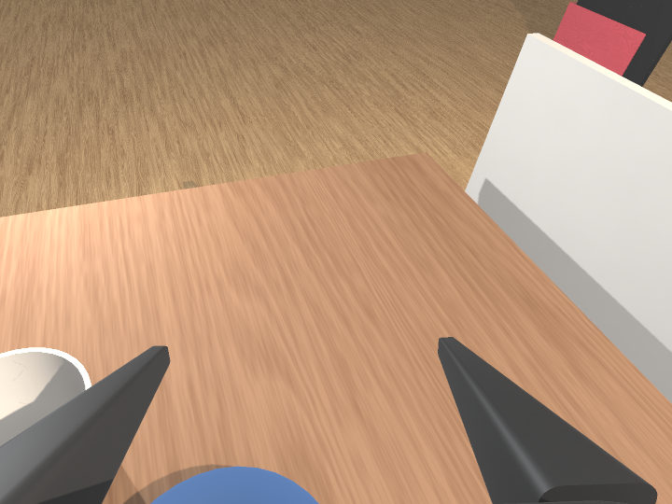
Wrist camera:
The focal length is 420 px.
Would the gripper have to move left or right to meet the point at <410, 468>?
Right
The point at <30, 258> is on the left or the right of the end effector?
Left
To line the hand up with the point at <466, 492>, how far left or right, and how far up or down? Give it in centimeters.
Right 10.7 centimetres / down 18.4 centimetres
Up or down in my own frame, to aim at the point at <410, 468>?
Down
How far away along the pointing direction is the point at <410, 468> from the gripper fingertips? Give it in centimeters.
About 11.3 centimetres
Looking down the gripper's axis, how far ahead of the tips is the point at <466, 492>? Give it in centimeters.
About 10.1 centimetres
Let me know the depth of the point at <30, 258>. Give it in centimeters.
About 41.1 centimetres
